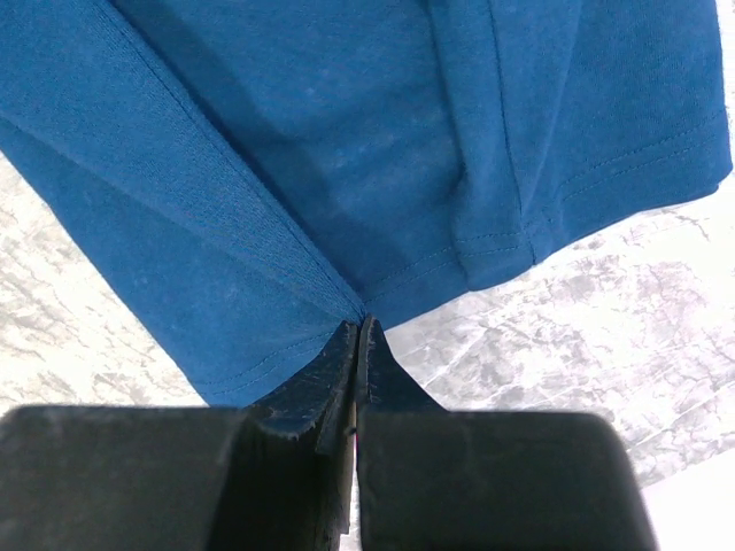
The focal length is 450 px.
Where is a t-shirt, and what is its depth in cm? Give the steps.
Pixel: (273, 171)
Endpoints: (47, 203), (680, 203)
Size in pixels = 680 - 47 = 633 px
Real size: about 23.4 cm
Distance = focal length * real size / size in pixels = 450 * 23.4 / 633 = 16.6 cm
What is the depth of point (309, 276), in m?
0.139
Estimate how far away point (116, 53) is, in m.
0.119
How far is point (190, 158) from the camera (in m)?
0.128
